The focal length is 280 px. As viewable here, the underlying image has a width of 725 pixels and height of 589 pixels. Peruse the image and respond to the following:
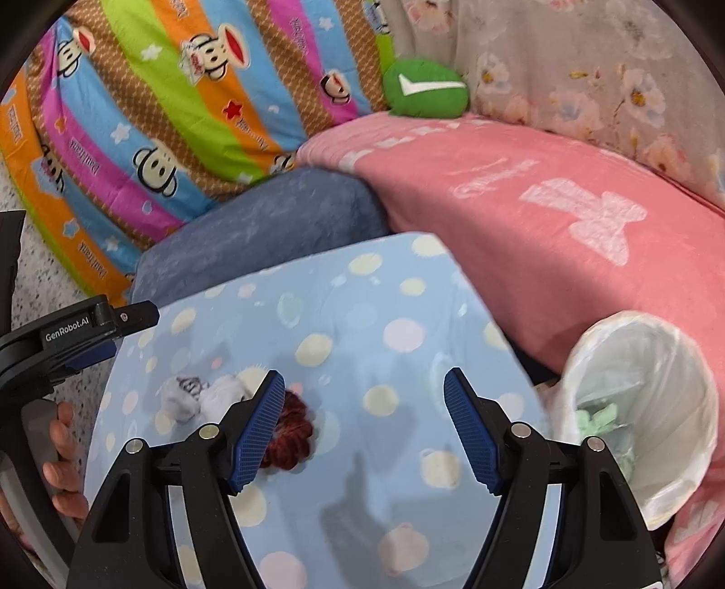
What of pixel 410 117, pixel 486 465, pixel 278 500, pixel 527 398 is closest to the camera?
pixel 486 465

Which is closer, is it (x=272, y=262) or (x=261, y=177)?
(x=272, y=262)

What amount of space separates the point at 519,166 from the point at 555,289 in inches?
12.92

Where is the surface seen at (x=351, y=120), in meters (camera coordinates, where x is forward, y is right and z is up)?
(0.937, -0.052, 0.724)

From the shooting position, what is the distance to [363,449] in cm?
23.4

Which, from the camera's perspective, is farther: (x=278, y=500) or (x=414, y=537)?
(x=278, y=500)

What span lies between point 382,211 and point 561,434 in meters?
0.69

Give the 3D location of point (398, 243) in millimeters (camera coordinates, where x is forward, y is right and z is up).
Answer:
(451, 55, 100)

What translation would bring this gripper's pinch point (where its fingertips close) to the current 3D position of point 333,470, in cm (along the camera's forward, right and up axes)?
(9.5, -2.9, -11.5)

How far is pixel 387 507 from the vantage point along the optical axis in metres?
0.19

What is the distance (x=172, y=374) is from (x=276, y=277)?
234mm

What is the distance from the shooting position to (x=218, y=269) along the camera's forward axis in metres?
0.57

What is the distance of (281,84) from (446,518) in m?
1.10

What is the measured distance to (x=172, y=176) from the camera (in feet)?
2.09

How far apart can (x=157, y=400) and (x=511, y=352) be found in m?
0.48

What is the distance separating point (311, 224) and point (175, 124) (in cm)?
54.9

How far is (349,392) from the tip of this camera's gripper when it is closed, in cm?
16.0

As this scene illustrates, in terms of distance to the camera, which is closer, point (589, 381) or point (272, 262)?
point (589, 381)

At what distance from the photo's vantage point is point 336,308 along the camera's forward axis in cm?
36.8

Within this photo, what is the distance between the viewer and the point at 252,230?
24.95 inches

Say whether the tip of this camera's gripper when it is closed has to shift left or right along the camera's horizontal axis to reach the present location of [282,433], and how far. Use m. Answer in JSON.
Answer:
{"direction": "left", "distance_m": 0.074}

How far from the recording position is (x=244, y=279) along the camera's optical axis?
0.47m

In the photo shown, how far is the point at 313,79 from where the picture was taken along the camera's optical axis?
73.6 cm

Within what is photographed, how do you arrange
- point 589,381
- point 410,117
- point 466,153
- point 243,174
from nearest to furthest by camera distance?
point 589,381
point 466,153
point 243,174
point 410,117

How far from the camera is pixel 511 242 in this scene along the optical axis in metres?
0.38

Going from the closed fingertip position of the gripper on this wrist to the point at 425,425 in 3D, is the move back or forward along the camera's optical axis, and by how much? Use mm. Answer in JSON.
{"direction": "forward", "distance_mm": 111}

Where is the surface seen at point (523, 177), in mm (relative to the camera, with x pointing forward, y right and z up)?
(452, 316, 252)
